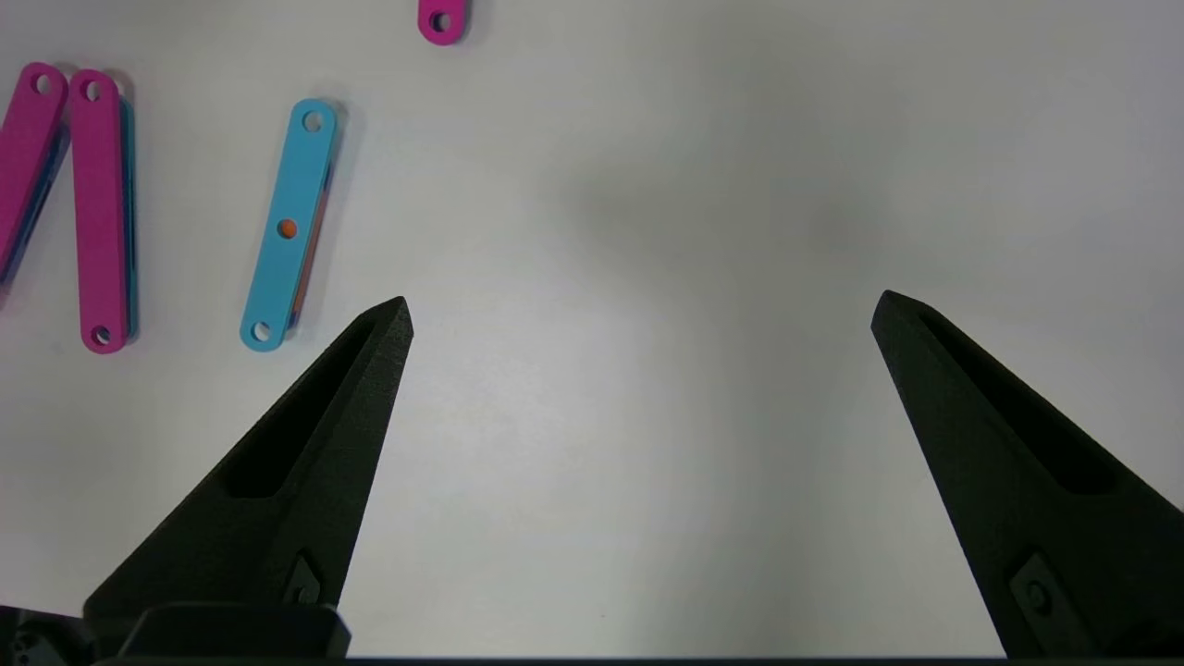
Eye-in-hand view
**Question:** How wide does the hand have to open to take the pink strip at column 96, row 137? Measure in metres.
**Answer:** It's about 0.022 metres across.

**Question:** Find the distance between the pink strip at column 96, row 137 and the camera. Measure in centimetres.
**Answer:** Estimated at 27.2 centimetres.

